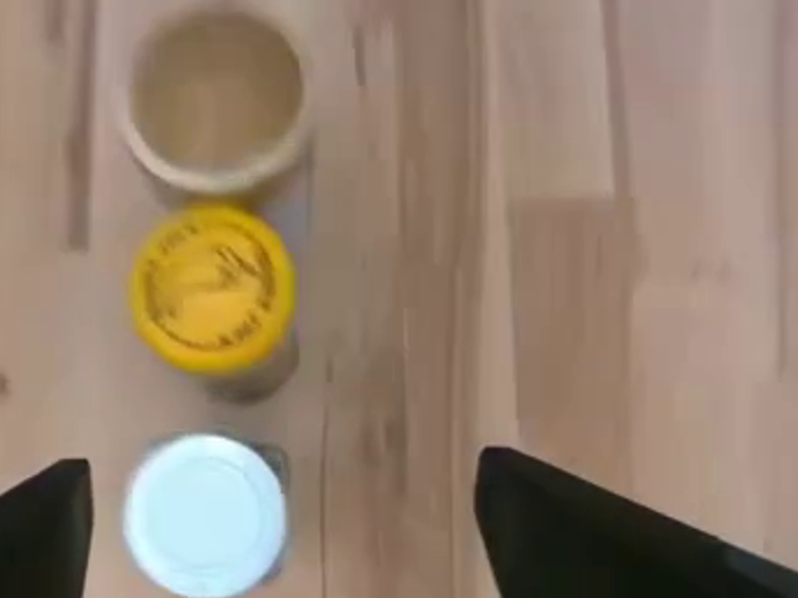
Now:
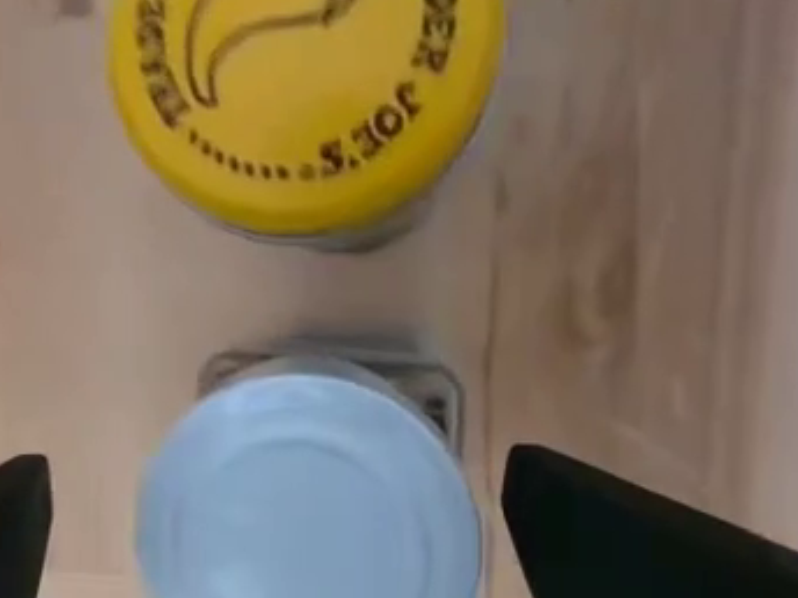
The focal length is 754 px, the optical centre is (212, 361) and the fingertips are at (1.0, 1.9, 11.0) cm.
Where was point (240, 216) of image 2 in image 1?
[181, 363]
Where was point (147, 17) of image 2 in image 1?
[147, 277]
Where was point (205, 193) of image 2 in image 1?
[167, 352]
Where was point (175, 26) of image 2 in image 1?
[160, 283]
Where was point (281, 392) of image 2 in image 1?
[200, 443]
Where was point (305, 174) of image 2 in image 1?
[211, 347]
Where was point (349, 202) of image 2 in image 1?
[230, 360]
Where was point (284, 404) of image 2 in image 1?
[201, 448]
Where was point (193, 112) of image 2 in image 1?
[165, 318]
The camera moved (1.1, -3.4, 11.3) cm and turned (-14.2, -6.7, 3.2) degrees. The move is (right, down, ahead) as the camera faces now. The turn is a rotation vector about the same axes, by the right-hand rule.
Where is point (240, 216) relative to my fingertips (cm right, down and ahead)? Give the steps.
Match in image 1: (181, 363)
Lens distortion: small
Corrected for the turn = (181, 363) rotated by (14.2, 6.7, -3.2) degrees = (265, 171)
Disparity in y = 171 - 216 = -45 px
Pixels from centre = 171 - 361 = -190 px
Depth = (focal length * move down - pixels from centre * move ahead) / disparity = (754 * (-3.4) - (-190) * 11.3) / (-45) = (-2563.6 - (-2147)) / (-45) = -416.6 / (-45) = 9.3 cm
Right of the camera = (x - centre x) * depth / focal length = (240 - 212) * 9.3 / 754 = 0.3 cm
Down from the camera = (y - centre y) * depth / focal length = (216 - 361) * 9.3 / 754 = -1.8 cm
Offset = (right, down, depth) - fingertips = (0.3, -1.8, 9.3) - (1.0, 1.9, 11.0) = (-0.7, -3.7, -1.7) cm
Would the fingertips close on that exact spot? no
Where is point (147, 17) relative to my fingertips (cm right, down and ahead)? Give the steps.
Match in image 1: (147, 277)
Lens distortion: small
Corrected for the turn = (147, 277) rotated by (14.2, 6.7, -3.2) degrees = (224, 80)
Disparity in x = 224 - 147 = 77 px
Pixels from centre = 224 - 212 = 12 px
Depth = (focal length * move right - pixels from centre * move ahead) / disparity = (754 * 1.1 - 12 * 11.3) / 77 = (829.4 - 135.6) / 77 = 693.8 / 77 = 9.0 cm
Right of the camera = (x - centre x) * depth / focal length = (147 - 212) * 9.0 / 754 = -0.8 cm
Down from the camera = (y - centre y) * depth / focal length = (17 - 361) * 9.0 / 754 = -4.1 cm
Offset = (right, down, depth) - fingertips = (-0.8, -4.1, 9.0) - (1.0, 1.9, 11.0) = (-1.8, -6.0, -2.0) cm
Would the fingertips close on that exact spot? no
